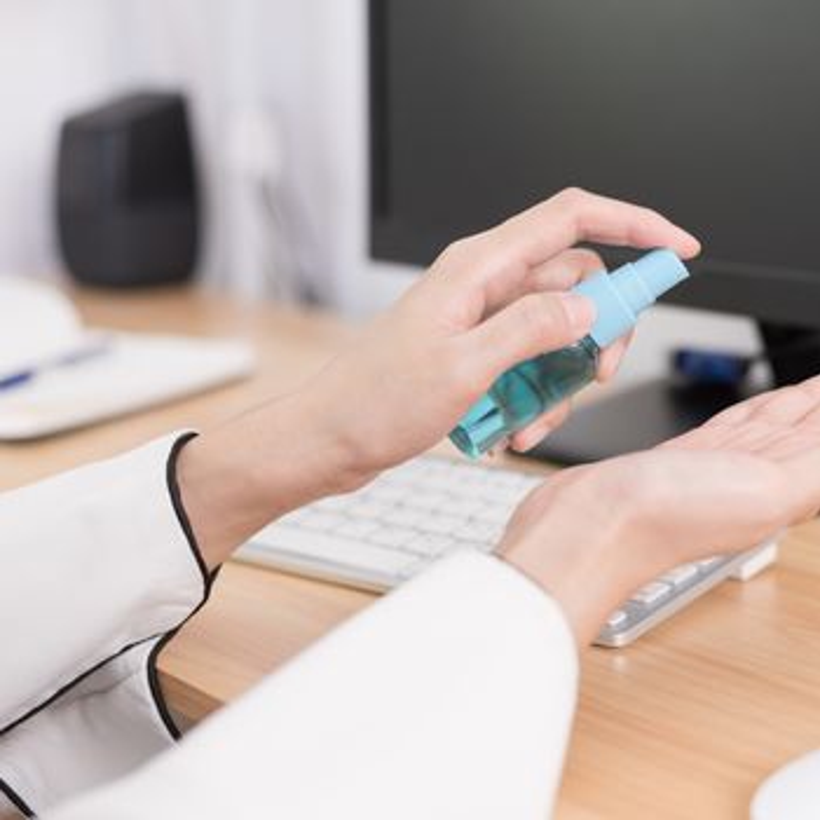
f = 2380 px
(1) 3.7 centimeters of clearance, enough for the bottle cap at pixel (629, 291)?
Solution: Yes
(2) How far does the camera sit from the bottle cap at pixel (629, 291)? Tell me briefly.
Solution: 98.1 centimeters.
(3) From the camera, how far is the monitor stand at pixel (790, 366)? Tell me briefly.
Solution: Maybe 124.0 centimeters.
